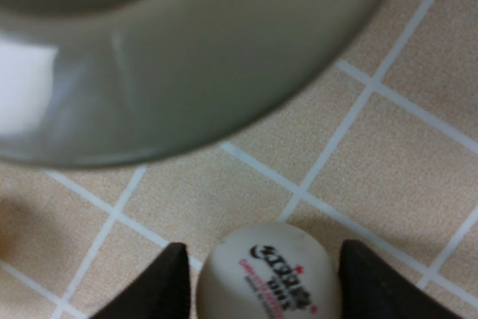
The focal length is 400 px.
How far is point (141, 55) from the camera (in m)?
0.127
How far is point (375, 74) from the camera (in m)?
0.120
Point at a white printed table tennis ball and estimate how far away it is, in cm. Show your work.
Location: (267, 275)
Edges: (201, 270), (334, 270)
Size in the image = 334 − 201 = 133 px
Physical size ≈ 3.5 cm
Depth = focal length × physical size ÷ size in the image = 400 × 3.5 ÷ 133 = 10.5 cm
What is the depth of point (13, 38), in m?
0.130
